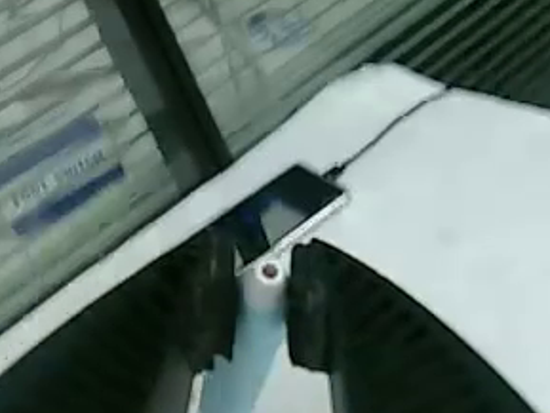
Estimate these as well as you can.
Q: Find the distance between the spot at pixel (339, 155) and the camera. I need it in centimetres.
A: Approx. 74.7 cm
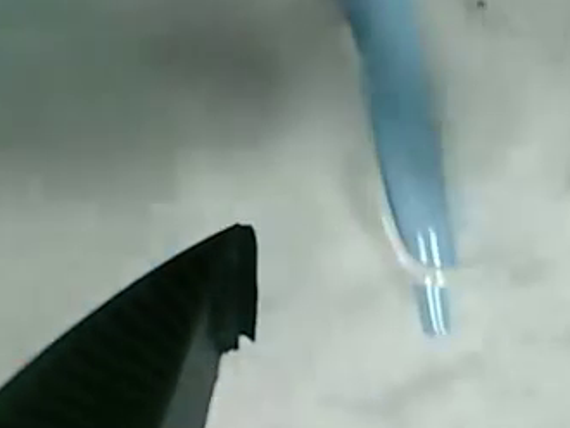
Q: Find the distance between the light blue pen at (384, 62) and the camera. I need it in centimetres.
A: Approx. 13.2 cm
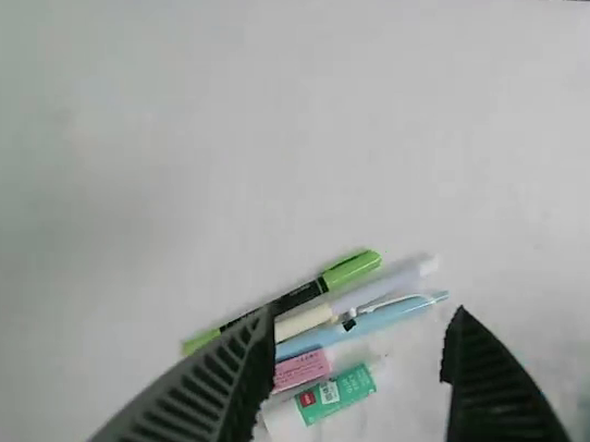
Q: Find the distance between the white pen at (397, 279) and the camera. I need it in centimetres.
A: Approx. 32.4 cm
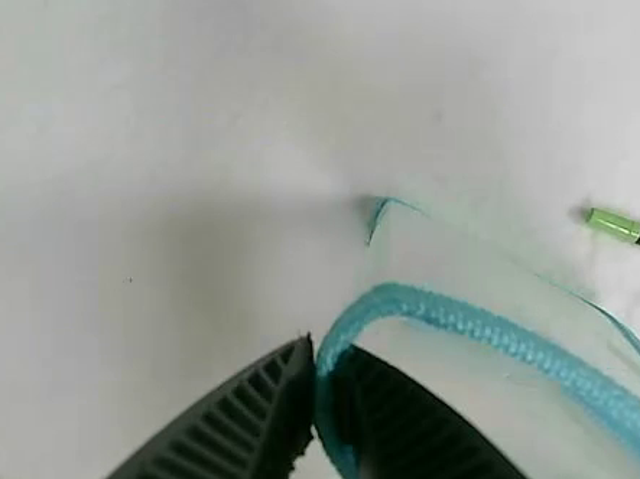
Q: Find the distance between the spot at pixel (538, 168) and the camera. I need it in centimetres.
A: Approx. 30.9 cm
